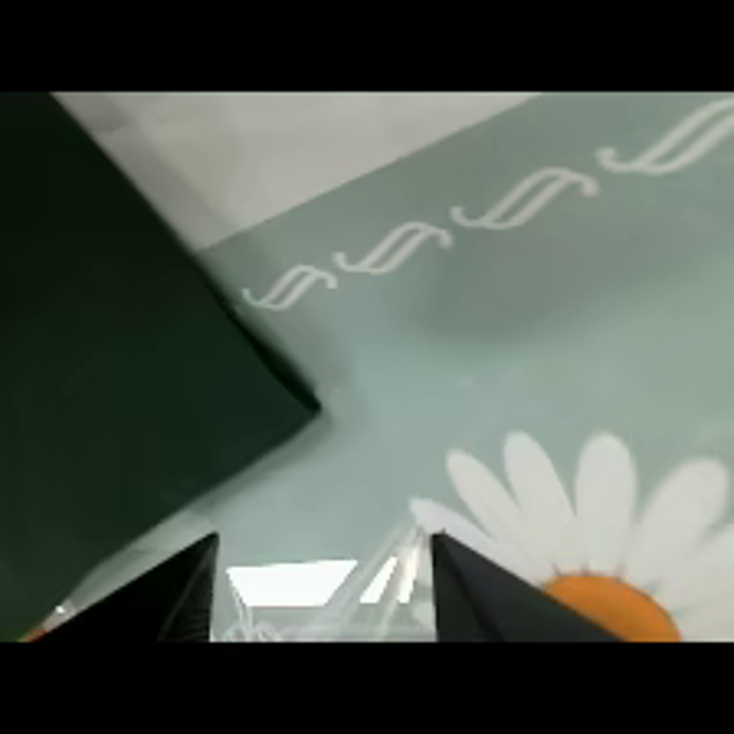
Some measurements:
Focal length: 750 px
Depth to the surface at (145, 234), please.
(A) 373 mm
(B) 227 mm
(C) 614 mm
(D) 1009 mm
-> B
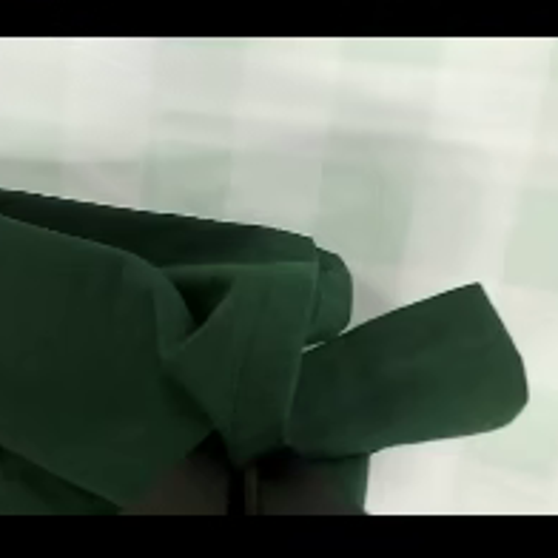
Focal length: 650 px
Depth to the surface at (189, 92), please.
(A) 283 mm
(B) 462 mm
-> A
